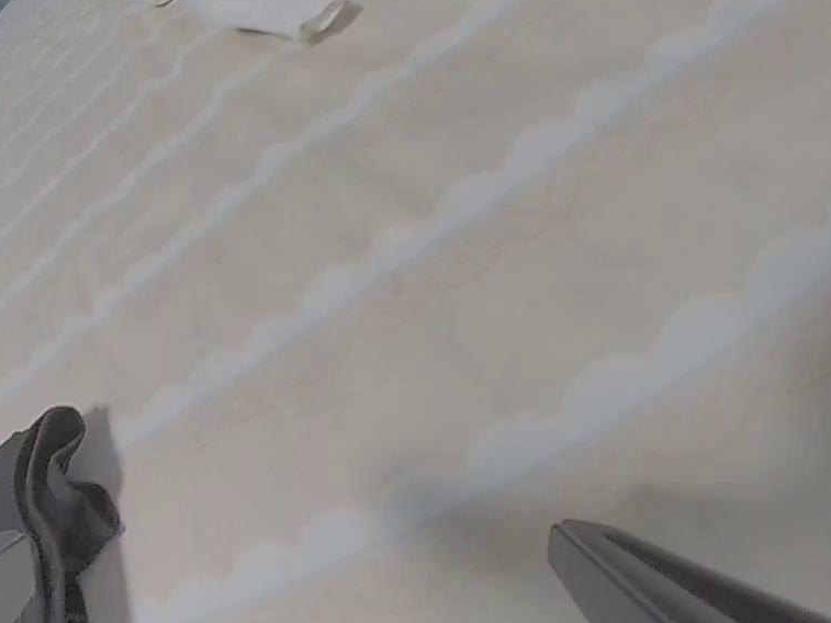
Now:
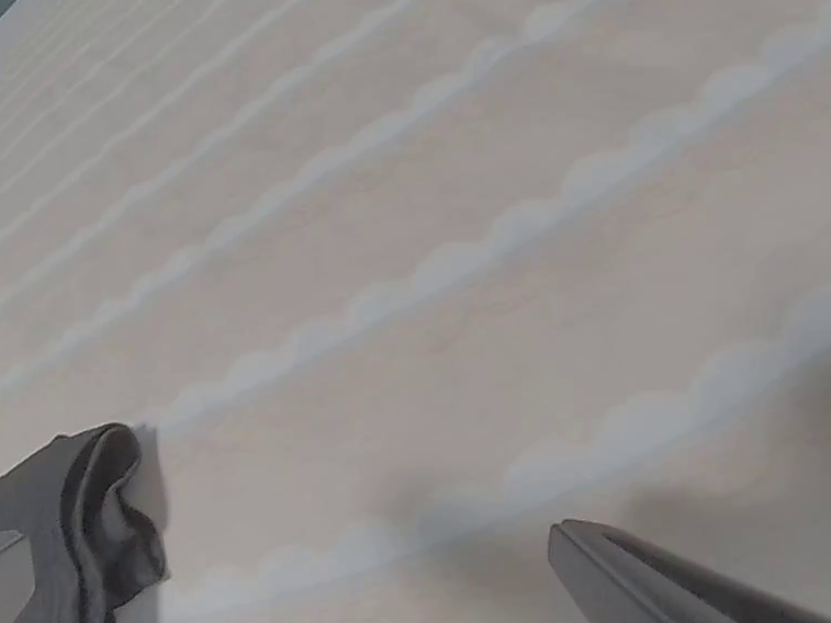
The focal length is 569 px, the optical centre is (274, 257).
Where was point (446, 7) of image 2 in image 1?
[68, 266]
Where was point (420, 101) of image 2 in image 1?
[31, 361]
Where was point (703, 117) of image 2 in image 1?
[131, 433]
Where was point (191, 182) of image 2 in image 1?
out of view
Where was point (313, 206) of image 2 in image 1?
out of view
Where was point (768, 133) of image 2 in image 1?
[156, 460]
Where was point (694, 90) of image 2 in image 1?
[137, 405]
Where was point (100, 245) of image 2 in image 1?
out of view
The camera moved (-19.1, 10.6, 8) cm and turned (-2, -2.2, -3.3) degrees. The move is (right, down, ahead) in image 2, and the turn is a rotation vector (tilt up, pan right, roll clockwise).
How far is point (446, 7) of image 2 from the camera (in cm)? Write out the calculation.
Same point in image 1: (68, 266)
Lens distortion: too large to triangulate
Depth ≈ 25.1 cm
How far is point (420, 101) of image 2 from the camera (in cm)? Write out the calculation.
Same point in image 1: (31, 361)
Lens distortion: too large to triangulate
Depth ≈ 23.2 cm
